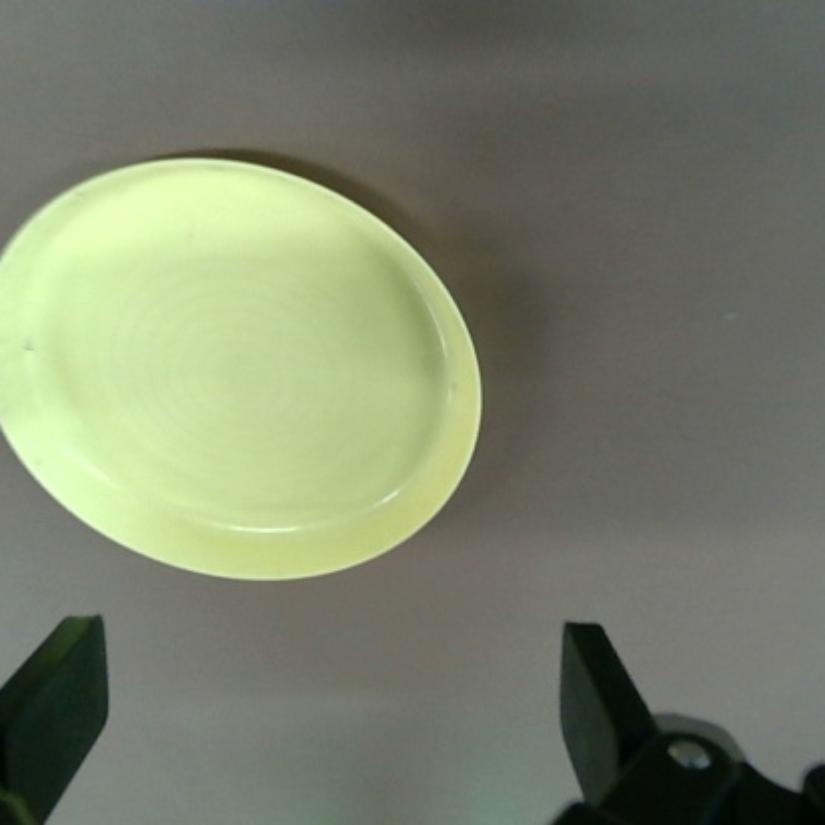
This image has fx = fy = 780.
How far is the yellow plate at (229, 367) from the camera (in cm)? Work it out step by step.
True span ≈ 18.7 cm
Edges: (3, 256), (458, 484)
Span in the image = √((458 − 3)² + (484 − 256)²) = 509 px
Depth = focal length × true span ÷ span in the image = 780 × 18.7 ÷ 509 = 28.7 cm
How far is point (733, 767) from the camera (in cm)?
10.1
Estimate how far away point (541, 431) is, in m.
0.312
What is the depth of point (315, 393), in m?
0.305
